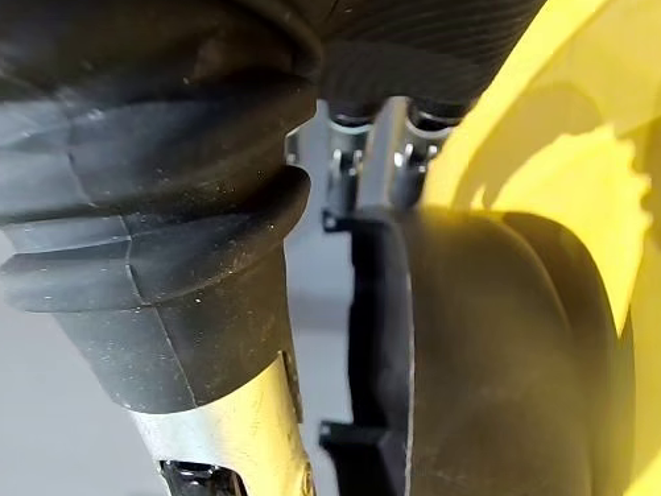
Prompt: Report the depth difference of the housing near (498, 404) with respect to point (129, 358). In cm, please. Tell me briefly.
Response: 6.2 centimetres.

Prompt: How far is point (52, 236) from me, looking through this camera (cm)? Answer in a sentence.
Response: The camera is 5.7 centimetres from point (52, 236).

Prompt: I'm trying to figure out if point (498, 348) or point (471, 4) is closer to the camera. Which? Answer in a sentence.
Response: Point (471, 4) is nearer.

Prompt: Give me the direct distance from point (352, 143) to point (498, 348). In cm, please. Tell me briefly.
Response: Estimated: 9.5 centimetres.

Prompt: Point (352, 143) or point (281, 468): which one is farther away from the camera? Answer in a sentence.
Response: That would be point (352, 143).

